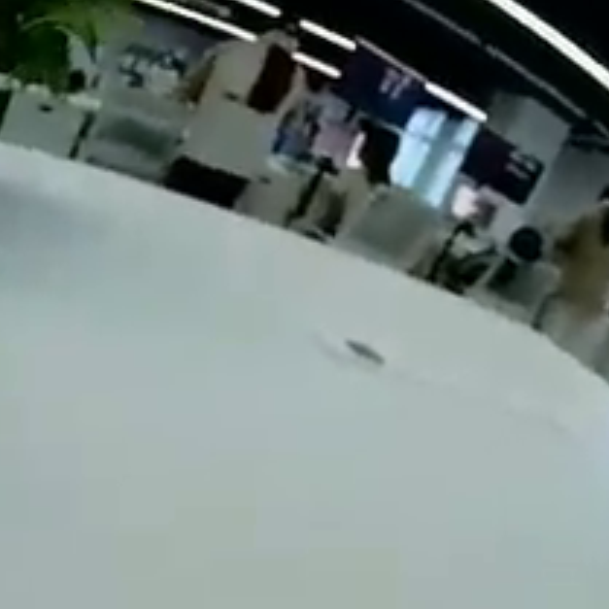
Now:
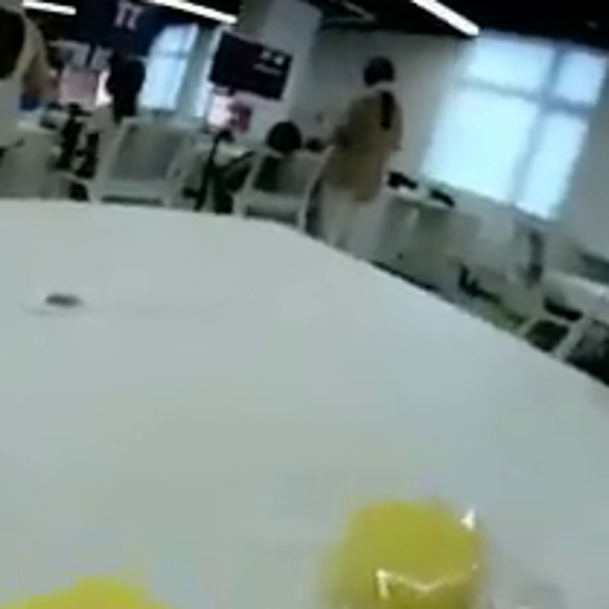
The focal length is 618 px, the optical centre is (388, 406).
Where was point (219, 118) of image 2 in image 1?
[463, 209]
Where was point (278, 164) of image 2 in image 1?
[515, 269]
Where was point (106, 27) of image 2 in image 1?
[370, 91]
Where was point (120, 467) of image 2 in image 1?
[468, 572]
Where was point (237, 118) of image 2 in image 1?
[480, 213]
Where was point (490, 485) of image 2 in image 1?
out of view
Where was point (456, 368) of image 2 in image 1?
out of view
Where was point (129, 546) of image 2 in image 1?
out of view
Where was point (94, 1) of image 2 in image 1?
[361, 62]
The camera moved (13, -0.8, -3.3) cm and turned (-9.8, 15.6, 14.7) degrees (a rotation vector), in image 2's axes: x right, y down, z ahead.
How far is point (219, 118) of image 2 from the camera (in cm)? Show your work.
Same point in image 1: (463, 209)
Lens distortion: too large to triangulate
Depth by eye ≈ 337.7 cm
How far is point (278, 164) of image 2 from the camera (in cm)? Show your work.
Same point in image 1: (515, 269)
Lens distortion: too large to triangulate
Depth by eye ≈ 305.8 cm
